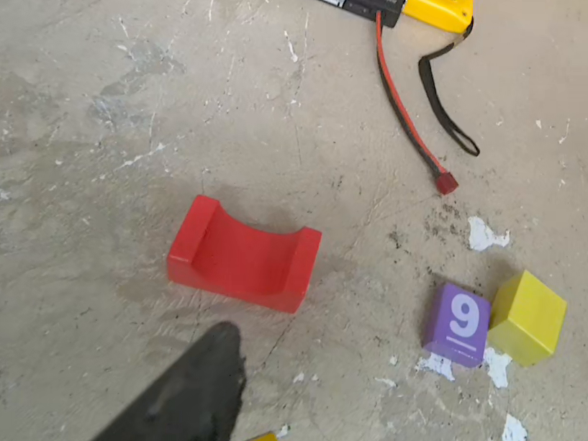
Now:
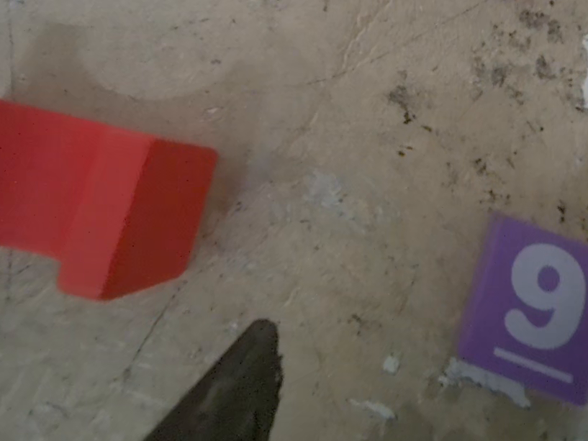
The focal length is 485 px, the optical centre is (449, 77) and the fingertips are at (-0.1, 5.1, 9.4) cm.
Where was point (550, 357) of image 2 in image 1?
[467, 340]
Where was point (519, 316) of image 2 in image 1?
[455, 323]
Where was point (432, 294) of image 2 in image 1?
[411, 327]
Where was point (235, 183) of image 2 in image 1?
[319, 271]
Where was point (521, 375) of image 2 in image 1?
[455, 351]
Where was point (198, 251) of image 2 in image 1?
[302, 302]
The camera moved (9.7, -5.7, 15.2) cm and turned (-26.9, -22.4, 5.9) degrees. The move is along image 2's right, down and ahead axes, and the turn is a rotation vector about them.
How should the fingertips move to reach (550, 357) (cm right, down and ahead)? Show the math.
Match in image 1: (467, 340)
Lens distortion: small
With the camera's turn undone = (467, 340) rotated by (26.9, 22.4, -5.9) degrees = (673, 87)
Disparity in y = 87 - 357 = -270 px
Pixels from centre = 87 - 77 = 10 px
Depth = (focal length × move down - pixels from centre × move ahead) / disparity = (485 × (-5.7) - 10 × 15.2) / (-270) = (-2764.5 - 152) / (-270) = -2916.5 / (-270) = 10.8 cm
Right of the camera ≈ 2.3 cm
Down from the camera ≈ 5.8 cm
Offset = (right, down, depth) - fingertips = (2.3, 5.8, 10.8) - (-0.1, 5.1, 9.4) = (2.4, 0.7, 1.4) cm
Would the fingertips close on that exact spot? maybe
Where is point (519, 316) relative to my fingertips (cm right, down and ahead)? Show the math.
Match in image 1: (455, 323)
Lens distortion: small
With the camera's turn undone = (455, 323) rotated by (26.9, 22.4, -5.9) degrees = (661, 73)
Disparity in y = 73 - 316 = -243 px
Pixels from centre = 73 - 77 = -4 px
Depth = (focal length × move down - pixels from centre × move ahead) / disparity = (485 × (-5.7) - (-4) × 15.2) / (-243) = (-2764.5 - (-60.8)) / (-243) = -2703.7 / (-243) = 11.1 cm
Right of the camera ≈ 1.6 cm
Down from the camera ≈ 5.1 cm
Offset = (right, down, depth) - fingertips = (1.6, 5.1, 11.1) - (-0.1, 5.1, 9.4) = (1.7, 0.0, 1.7) cm
Would the fingertips close on that exact spot? maybe
